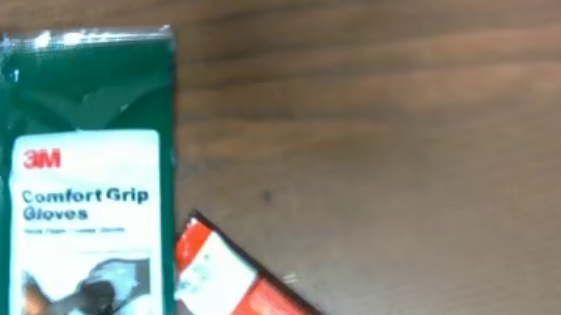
(1) In this picture, how far from the camera is point (188, 120)?
Solution: 21.5 cm
(2) Can you tell how far point (363, 233) is from the camera?
Solution: 21.3 cm
(3) depth of point (257, 267)
Solution: 21.1 cm
(4) Please report the distance between the lens and point (485, 42).
Solution: 22.0 cm
(5) How far off is point (128, 197) from whoever took this picture?
Solution: 20.0 cm
(6) how far away is point (13, 133) from the camera in this shot
Solution: 20.1 cm
(7) Tell me the distance between point (363, 233) and point (485, 42).
Solution: 9.4 cm
(8) Compute the norm of the vector from point (128, 197) to point (13, 133).
Solution: 5.6 cm
